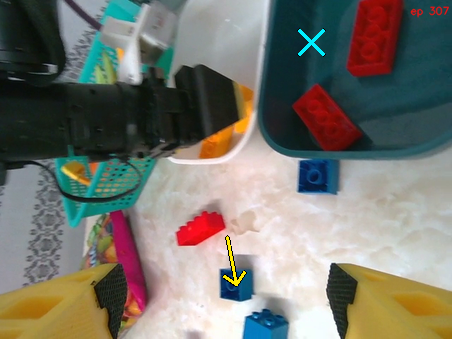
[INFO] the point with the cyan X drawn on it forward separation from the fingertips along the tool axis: 259 millimeters
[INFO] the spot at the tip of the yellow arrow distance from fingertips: 226 millimeters
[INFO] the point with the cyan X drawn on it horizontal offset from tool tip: 92 millimeters right
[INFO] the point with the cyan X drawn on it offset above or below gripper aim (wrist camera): 69 millimeters up
